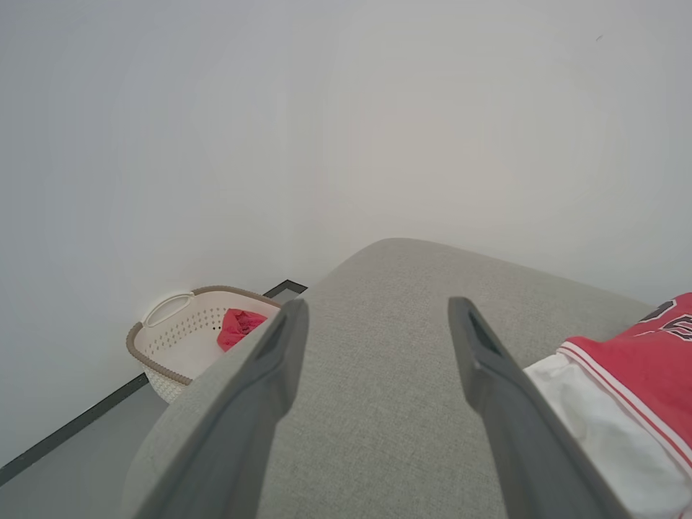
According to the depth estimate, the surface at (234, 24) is 626 millimetres from the camera.
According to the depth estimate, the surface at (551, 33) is 481 millimetres from the camera.
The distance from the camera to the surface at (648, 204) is 528 millimetres.
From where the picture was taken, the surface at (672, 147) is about 478 millimetres away.
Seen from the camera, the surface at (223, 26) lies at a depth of 613 millimetres.
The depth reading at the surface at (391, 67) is 610 millimetres.
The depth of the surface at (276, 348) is 84 millimetres.
